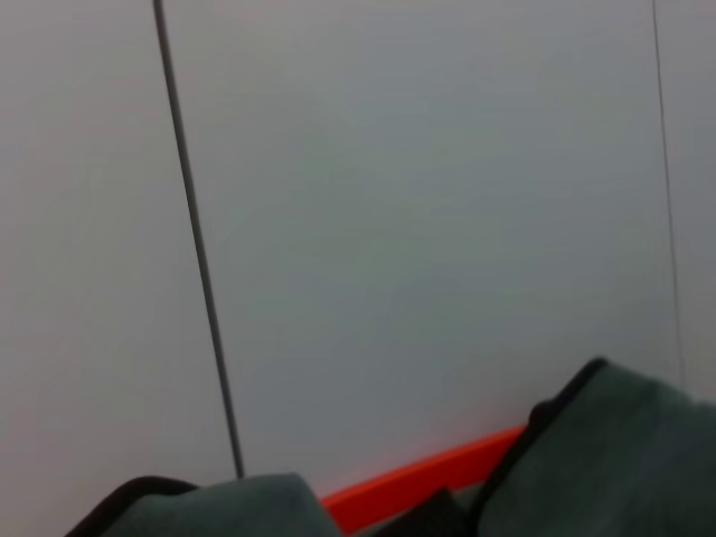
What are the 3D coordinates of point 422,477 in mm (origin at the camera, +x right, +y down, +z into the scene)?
(44, 127, 424)

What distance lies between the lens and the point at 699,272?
574 millimetres

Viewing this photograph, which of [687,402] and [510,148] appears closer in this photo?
[687,402]

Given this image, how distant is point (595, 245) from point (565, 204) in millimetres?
44

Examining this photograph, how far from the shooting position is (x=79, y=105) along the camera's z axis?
0.32 m

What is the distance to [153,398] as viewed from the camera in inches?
13.63

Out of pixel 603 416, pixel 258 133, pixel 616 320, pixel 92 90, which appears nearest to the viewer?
pixel 92 90

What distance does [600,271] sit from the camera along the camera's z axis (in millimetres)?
511

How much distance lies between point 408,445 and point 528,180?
0.20 m

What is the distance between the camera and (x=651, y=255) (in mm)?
541

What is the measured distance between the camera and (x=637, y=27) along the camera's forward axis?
51.9 centimetres

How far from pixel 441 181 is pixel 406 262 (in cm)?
5.7

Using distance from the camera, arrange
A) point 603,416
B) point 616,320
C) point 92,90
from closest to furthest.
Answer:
point 92,90 → point 603,416 → point 616,320

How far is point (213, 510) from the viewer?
0.998 feet

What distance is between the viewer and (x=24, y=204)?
0.31m

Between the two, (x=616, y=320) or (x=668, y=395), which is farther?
(x=616, y=320)

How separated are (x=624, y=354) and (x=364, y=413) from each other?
237 millimetres

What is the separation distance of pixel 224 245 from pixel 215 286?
0.02 metres

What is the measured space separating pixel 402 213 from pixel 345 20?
11.6cm

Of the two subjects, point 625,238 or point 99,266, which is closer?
point 99,266

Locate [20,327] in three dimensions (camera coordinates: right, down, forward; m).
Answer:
(-0.151, 0.025, 0.314)

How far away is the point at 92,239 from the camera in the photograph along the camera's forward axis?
0.33 meters

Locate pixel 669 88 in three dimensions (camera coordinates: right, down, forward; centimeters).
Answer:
(25.1, -14.5, 54.2)
